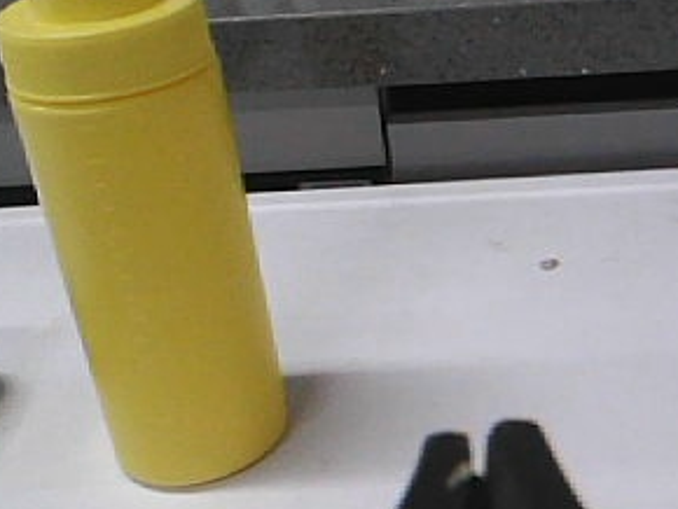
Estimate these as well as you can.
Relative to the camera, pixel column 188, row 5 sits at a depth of 34.9 cm.
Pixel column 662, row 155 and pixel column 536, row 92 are 7.4 cm apart.
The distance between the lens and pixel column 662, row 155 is 58.6 cm.
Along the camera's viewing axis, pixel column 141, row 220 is 35.6 cm out.
